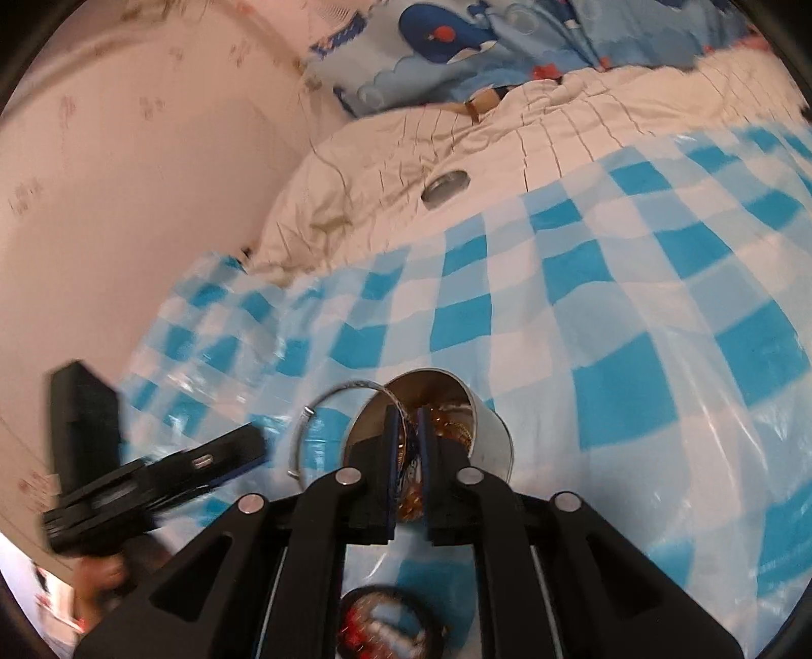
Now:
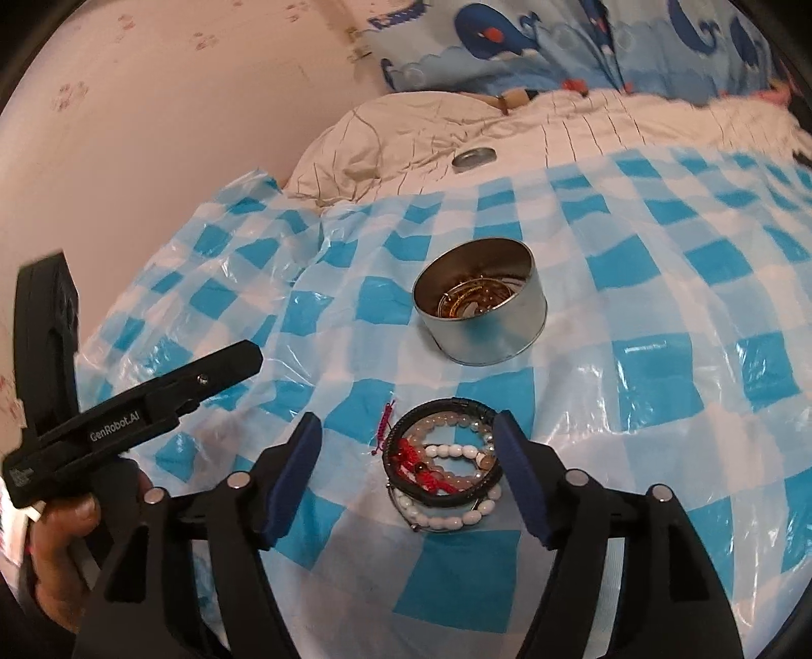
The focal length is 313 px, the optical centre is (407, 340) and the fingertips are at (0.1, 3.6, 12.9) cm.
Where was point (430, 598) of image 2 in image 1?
out of view
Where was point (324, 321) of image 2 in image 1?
[280, 455]
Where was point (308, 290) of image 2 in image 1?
[261, 414]
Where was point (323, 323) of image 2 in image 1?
[280, 458]
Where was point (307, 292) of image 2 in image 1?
[260, 417]
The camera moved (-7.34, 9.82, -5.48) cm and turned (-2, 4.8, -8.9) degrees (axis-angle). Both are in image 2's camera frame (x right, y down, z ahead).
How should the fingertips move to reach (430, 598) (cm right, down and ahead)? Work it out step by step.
In image 1: out of view, so can't triangulate
Depth: about 11.2 cm
Right of the camera: about 1.1 cm
Down from the camera: about 12.5 cm
From the fingertips = (right, down, depth) - fingertips = (1.1, 12.5, 11.2) - (0.1, 3.6, 12.9) = (1.0, 8.9, -1.7) cm
Between the fingers? no
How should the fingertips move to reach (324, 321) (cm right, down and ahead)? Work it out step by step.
In image 1: (280, 455)
Lens distortion: too large to triangulate
Depth: about 31.2 cm
Right of the camera: about -8.6 cm
Down from the camera: about -2.0 cm
From the fingertips = (right, down, depth) - fingertips = (-8.6, -2.0, 31.2) - (0.1, 3.6, 12.9) = (-8.7, -5.6, 18.3) cm
Between the fingers? no
